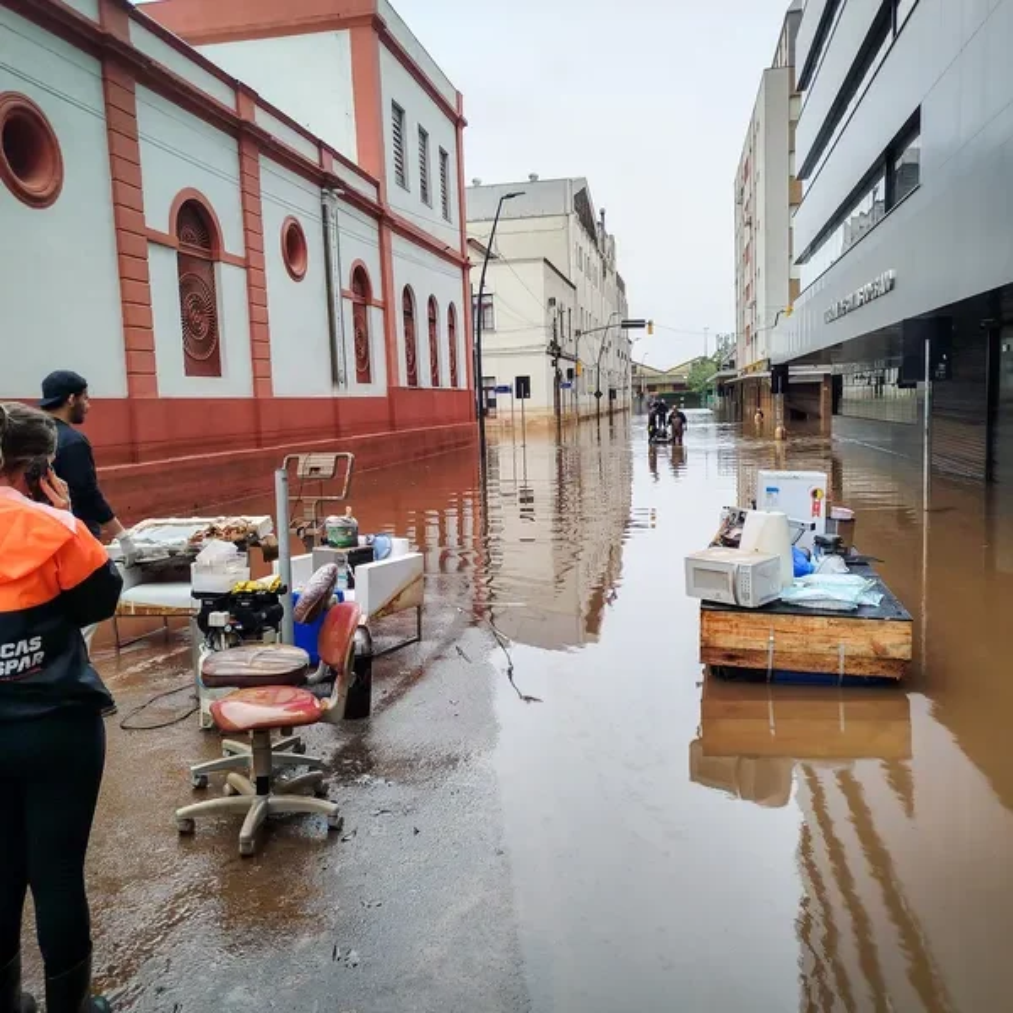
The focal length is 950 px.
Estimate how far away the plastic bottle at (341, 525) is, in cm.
711.3
